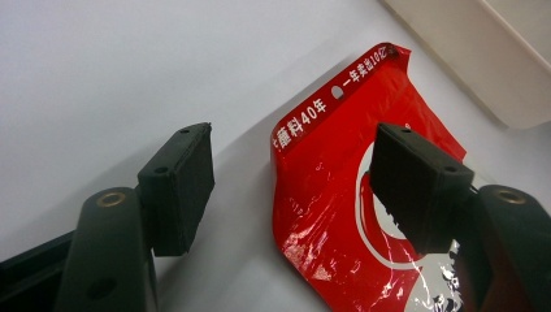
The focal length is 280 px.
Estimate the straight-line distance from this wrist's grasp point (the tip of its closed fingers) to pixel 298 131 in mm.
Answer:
18

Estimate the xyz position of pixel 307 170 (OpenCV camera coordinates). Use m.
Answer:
(0.014, 0.006, 0.124)

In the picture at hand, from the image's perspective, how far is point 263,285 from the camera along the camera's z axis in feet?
0.36

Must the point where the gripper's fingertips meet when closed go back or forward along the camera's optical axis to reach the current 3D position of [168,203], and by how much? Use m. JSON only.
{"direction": "back", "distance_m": 0.037}

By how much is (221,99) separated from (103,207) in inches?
3.32

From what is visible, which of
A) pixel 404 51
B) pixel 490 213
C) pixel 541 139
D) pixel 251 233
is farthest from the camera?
pixel 541 139

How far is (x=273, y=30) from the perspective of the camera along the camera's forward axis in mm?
177

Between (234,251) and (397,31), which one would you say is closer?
(234,251)

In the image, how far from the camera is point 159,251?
0.246 ft

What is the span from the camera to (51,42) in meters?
0.12

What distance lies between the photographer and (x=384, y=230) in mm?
140

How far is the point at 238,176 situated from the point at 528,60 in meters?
0.22

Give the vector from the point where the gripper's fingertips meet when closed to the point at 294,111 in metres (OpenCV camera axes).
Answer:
(0.004, -0.015, 0.018)

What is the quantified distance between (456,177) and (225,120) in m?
0.10

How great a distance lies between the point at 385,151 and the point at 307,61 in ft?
0.33

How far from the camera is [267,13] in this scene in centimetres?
18.2

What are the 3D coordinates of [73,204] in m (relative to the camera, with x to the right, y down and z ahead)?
(-0.069, 0.016, 0.095)

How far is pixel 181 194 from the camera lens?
0.241 feet

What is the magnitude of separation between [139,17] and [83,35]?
0.03 meters

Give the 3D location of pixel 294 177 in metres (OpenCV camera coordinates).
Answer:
(0.008, 0.009, 0.117)

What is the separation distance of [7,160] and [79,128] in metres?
0.02

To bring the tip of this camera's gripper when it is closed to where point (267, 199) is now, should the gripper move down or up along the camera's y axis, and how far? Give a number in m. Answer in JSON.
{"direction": "down", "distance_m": 0.024}

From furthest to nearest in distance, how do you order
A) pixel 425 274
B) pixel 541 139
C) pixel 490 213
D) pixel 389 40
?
pixel 541 139, pixel 389 40, pixel 425 274, pixel 490 213

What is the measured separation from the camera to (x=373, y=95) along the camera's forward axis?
6.47 inches

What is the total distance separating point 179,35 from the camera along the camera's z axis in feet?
0.47

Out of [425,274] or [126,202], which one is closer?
[126,202]

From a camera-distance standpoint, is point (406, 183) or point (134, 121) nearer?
point (406, 183)
